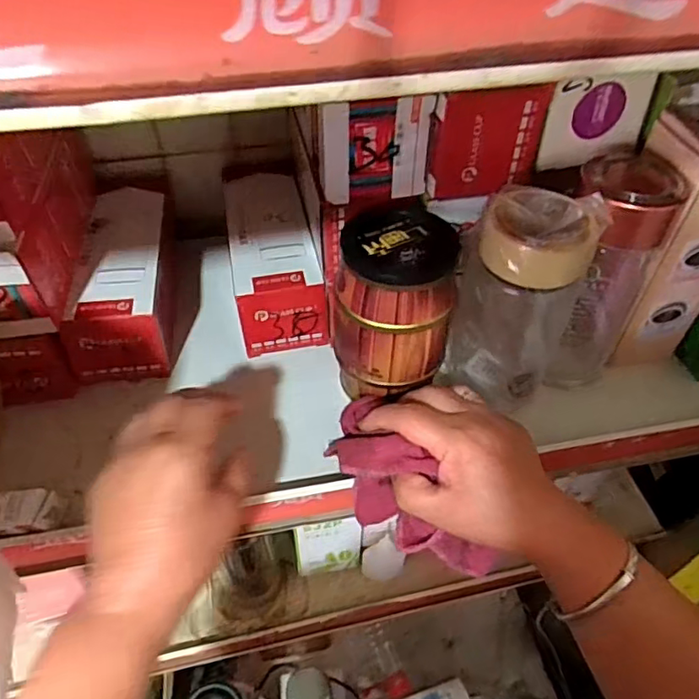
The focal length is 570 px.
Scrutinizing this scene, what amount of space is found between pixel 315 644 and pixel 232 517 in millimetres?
919

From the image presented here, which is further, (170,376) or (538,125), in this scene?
(170,376)

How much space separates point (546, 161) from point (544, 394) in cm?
19.4

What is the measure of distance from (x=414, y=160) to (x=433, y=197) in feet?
0.099

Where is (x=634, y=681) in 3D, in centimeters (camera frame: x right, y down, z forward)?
(15.7, 18.3, 31.2)

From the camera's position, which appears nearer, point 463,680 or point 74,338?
point 74,338

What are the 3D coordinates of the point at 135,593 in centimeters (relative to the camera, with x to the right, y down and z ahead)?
(-9.6, 11.0, 25.6)

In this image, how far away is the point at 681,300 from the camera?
0.423 metres

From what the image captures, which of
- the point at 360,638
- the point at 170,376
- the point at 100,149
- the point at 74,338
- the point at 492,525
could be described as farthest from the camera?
the point at 360,638

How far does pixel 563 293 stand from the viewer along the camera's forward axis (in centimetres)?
36.0

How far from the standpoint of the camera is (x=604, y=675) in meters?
0.323

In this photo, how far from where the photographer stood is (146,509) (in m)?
0.269

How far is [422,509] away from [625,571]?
0.114 meters

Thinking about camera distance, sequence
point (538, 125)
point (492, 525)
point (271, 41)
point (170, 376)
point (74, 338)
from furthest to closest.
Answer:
1. point (170, 376)
2. point (74, 338)
3. point (538, 125)
4. point (492, 525)
5. point (271, 41)

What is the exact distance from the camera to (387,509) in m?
0.359

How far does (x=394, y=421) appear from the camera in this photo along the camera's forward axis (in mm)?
358

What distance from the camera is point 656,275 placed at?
388 millimetres

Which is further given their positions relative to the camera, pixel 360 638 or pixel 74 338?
pixel 360 638

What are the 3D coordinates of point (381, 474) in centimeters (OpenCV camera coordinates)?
(2.0, 7.8, 35.2)

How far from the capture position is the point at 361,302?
358 millimetres

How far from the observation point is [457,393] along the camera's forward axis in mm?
380

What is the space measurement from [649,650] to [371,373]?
0.739 feet

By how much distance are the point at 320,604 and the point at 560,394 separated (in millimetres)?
353
